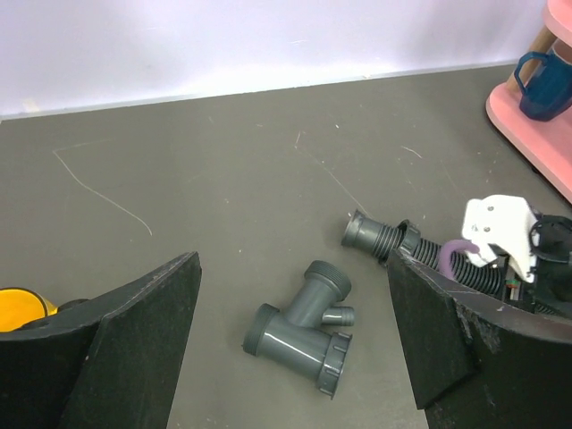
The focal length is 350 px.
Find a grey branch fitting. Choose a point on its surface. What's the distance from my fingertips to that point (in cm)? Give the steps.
Where the fingertips would meet: at (292, 260), depth ≈ 14.9 cm
Grey branch fitting: at (287, 337), depth ≈ 36.6 cm
Forward = object depth - fingertip depth = 36.6 - 14.9 = 21.7 cm
Right of the fingertips ≈ -0.4 cm
Down from the fingertips ≈ 10.9 cm
Straight-line distance = √(forward² + right² + down²) = √(21.7² + (-0.4)² + 10.9²) = 24.3 cm
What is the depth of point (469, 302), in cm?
8.9
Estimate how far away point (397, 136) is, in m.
0.619
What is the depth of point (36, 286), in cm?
43.3
